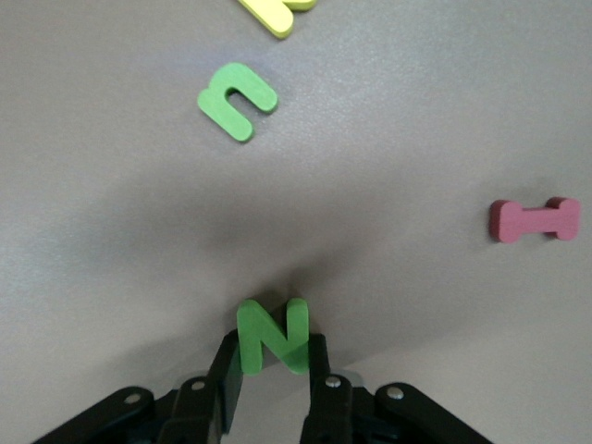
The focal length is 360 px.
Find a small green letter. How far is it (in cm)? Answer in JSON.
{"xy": [257, 328], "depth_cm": 14.4}
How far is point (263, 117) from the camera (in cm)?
13.9
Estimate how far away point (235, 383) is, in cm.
14.1
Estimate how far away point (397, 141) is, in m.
0.141
